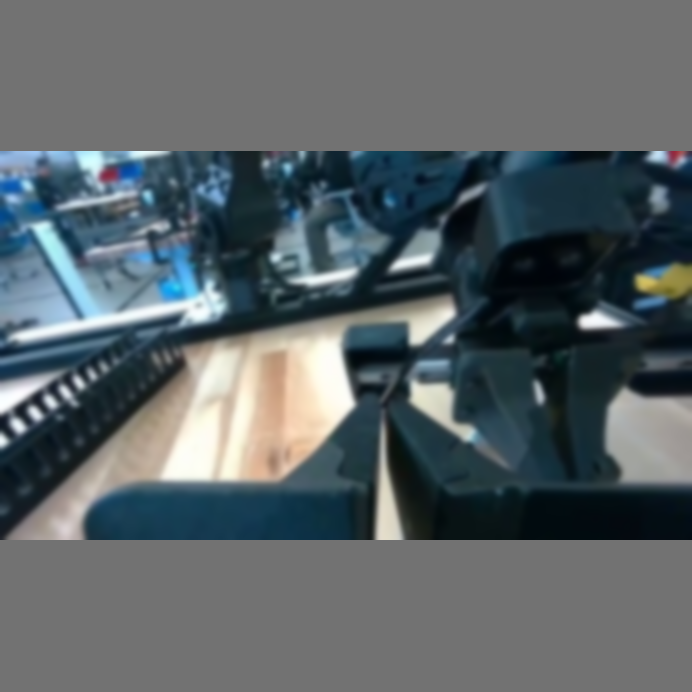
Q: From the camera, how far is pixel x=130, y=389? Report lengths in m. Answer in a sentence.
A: I'd say 0.316 m.
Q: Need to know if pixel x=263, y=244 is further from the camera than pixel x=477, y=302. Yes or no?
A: Yes.
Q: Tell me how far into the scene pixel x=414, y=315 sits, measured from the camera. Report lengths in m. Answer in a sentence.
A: Its depth is about 0.407 m.
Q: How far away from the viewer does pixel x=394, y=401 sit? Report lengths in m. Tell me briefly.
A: About 0.097 m from the camera.
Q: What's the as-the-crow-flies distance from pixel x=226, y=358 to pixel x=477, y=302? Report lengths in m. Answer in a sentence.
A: The distance is about 0.289 m.
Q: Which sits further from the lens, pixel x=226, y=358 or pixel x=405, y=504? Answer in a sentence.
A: Pixel x=226, y=358 is the farther one.
